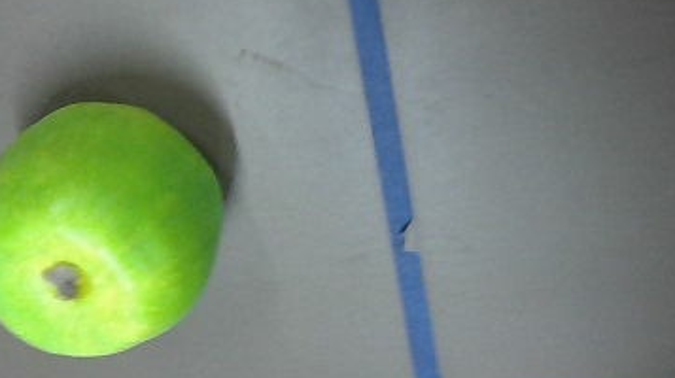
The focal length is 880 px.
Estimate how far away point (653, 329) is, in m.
0.335
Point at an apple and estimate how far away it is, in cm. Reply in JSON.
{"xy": [91, 222], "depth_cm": 25.3}
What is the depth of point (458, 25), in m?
0.287
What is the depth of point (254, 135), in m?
0.311
